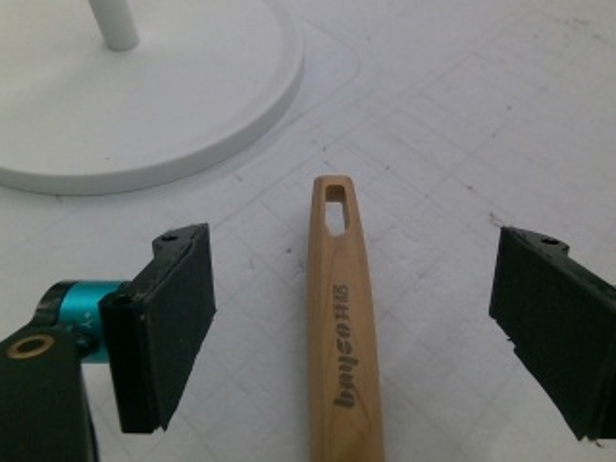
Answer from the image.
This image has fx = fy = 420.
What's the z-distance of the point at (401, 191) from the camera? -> 20.1 centimeters
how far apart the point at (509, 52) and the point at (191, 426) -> 27.8 centimeters
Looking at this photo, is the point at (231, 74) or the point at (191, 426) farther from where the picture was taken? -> the point at (231, 74)
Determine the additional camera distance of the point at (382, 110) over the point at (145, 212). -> 4.2 centimeters
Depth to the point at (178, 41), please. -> 24.6 centimeters
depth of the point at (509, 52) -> 26.6 centimeters
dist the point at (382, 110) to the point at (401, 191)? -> 5.8 centimeters
